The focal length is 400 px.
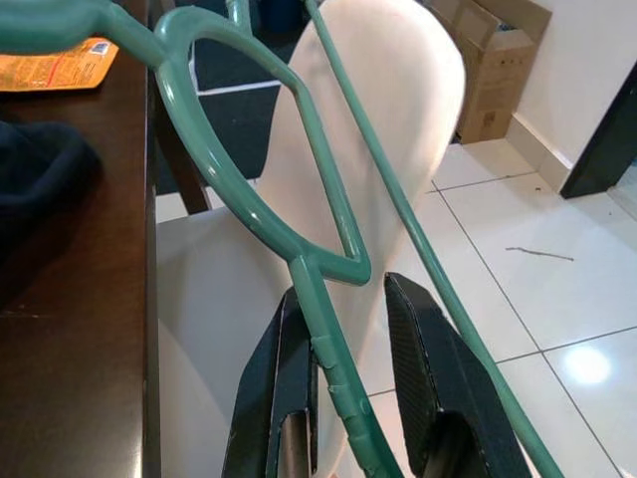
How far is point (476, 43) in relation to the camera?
122.4 cm

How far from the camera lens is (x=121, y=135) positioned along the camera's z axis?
0.320 m

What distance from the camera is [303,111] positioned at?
0.622ft

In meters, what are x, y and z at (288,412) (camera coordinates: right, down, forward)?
(-0.005, 0.030, 0.067)

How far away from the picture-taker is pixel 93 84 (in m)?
0.373

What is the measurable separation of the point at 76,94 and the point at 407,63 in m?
0.300

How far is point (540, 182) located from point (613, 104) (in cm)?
32.6

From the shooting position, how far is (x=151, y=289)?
0.758 ft

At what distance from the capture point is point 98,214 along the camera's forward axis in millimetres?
261

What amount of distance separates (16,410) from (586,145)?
1362mm

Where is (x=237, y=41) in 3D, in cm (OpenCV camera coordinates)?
(-2.9, -6.7, 14.0)

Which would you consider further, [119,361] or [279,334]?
[119,361]

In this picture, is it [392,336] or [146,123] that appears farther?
[146,123]

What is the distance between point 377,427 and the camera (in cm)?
8.1

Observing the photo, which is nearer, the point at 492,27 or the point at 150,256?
the point at 150,256

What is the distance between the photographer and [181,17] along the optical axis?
9.5 cm

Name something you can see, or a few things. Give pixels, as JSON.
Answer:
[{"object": "green hanger", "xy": [260, 203]}]

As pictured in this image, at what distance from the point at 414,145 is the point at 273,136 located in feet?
1.042
